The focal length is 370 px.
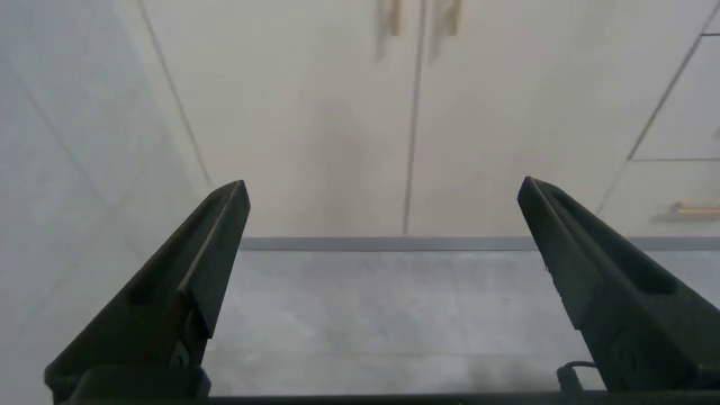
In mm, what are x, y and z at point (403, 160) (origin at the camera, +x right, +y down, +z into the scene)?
(86, -80, 688)

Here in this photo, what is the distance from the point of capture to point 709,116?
2.045 feet

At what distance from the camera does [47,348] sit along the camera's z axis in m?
0.411

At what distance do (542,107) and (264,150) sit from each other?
48.8cm

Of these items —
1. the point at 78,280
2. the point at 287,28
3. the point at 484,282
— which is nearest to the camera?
the point at 78,280

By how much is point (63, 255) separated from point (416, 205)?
578mm

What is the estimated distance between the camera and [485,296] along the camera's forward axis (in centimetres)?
82.5

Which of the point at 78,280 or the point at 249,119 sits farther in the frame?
the point at 249,119

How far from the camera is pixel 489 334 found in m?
0.755

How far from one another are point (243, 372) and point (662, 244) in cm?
102.7

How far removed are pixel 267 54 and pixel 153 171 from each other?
10.41 inches

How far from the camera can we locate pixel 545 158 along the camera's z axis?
683 millimetres

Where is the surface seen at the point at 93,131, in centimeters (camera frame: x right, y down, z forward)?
(-34.3, -9.3, 47.7)

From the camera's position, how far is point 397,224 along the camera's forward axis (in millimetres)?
801

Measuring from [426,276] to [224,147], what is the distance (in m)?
0.528

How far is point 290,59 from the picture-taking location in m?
0.562

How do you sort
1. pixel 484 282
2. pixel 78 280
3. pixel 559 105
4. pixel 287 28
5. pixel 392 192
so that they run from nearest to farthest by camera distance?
pixel 78 280 → pixel 287 28 → pixel 559 105 → pixel 392 192 → pixel 484 282

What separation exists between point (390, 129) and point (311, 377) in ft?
1.606

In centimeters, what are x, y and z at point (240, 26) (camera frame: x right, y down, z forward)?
(-16.9, -25.5, 53.0)

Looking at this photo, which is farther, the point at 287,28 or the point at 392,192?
the point at 392,192

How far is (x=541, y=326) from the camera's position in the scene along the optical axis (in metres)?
0.767

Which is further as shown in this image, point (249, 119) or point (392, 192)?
point (392, 192)

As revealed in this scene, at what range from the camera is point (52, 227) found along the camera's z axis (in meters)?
0.418
